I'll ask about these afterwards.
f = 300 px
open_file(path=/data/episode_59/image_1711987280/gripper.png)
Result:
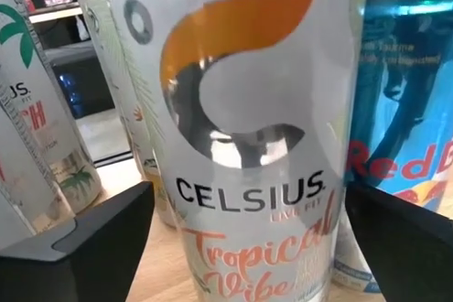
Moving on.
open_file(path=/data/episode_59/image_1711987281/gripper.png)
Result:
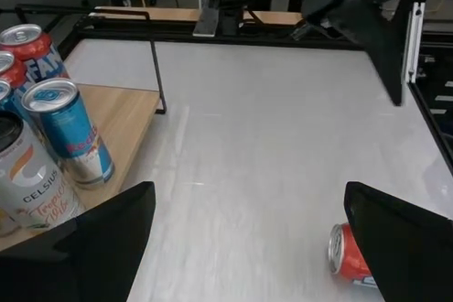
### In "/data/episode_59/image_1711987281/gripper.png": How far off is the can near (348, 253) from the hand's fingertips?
approximately 24.3 centimeters

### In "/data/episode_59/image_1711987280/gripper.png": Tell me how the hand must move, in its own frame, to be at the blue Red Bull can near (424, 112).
right 4.8 centimeters, up 3.5 centimeters and back 1.5 centimeters

